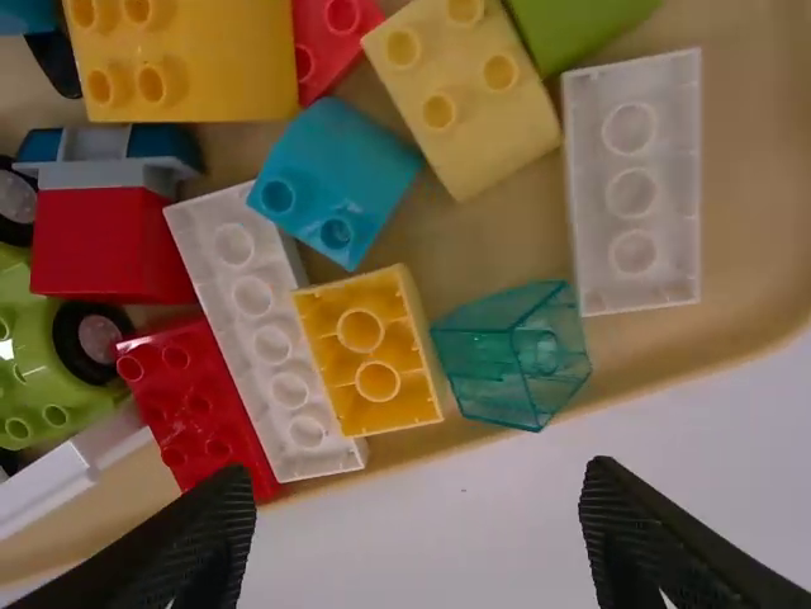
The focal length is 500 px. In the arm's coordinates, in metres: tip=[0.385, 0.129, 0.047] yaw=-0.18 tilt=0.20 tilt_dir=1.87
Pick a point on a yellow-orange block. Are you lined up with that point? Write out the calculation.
Yellow-orange block: pixel (364, 324)
Spot straight below the gripper: (434, 381)
Gap right in the picture ≈ -0.019 m
Gap up in the picture ≈ 0.017 m
Picture right, in the arm's axes = (cos(yaw), sin(yaw)) = (cos(-0.18), sin(-0.18)) = (0.984, -0.179)
Picture up, in the arm's axes = (-sin(yaw), cos(yaw)) = (0.179, 0.984)
Move = gap right · picture right + gap up · picture up = -0.019 · (0.984, -0.179) + 0.017 · (0.179, 0.984) = (-0.016, 0.020) m
New position = tip + move = (0.385, 0.129) + (-0.016, 0.020) = (0.369, 0.149) m
Distance to move = √((-0.016)² + 0.020²) = 0.026 m
Lined up (within 0.02 m)? 0.026 ≥ 0.02, so no
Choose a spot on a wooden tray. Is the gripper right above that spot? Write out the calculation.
Wooden tray: pixel (502, 240)
Spot straight below the gripper: (434, 381)
Gap right in the picture ≈ 0.019 m
Gap up in the picture ≈ 0.038 m
Picture right, in the arm's axes = (cos(yaw), sin(yaw)) = (cos(-0.18), sin(-0.18)) = (0.984, -0.179)
Picture up, in the arm's axes = (-sin(yaw), cos(yaw)) = (0.179, 0.984)
Move = gap right · picture right + gap up · picture up = 0.019 · (0.984, -0.179) + 0.038 · (0.179, 0.984) = (0.025, 0.034) m
New position = tip + move = (0.385, 0.129) + (0.025, 0.034) = (0.410, 0.163) m
Distance to move = √(0.025² + 0.034²) = 0.042 m
Lined up (within 0.02 m)? 0.042 ≥ 0.02, so no
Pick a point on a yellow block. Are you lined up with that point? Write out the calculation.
Yellow block: pixel (159, 60)
Spot straight below the gripper: (434, 381)
Gap right in the picture ≈ -0.063 m
Gap up in the picture ≈ 0.084 m
Picture right, in the arm's axes = (cos(yaw), sin(yaw)) = (cos(-0.18), sin(-0.18)) = (0.984, -0.179)
Picture up, in the arm's axes = (-sin(yaw), cos(yaw)) = (0.179, 0.984)
Move = gap right · picture right + gap up · picture up = -0.063 · (0.984, -0.179) + 0.084 · (0.179, 0.984) = (-0.047, 0.094) m
New position = tip + move = (0.385, 0.129) + (-0.047, 0.094) = (0.338, 0.223) m
Distance to move = √((-0.047)² + 0.094²) = 0.105 m
Lined up (within 0.02 m)? 0.105 ≥ 0.02, so no
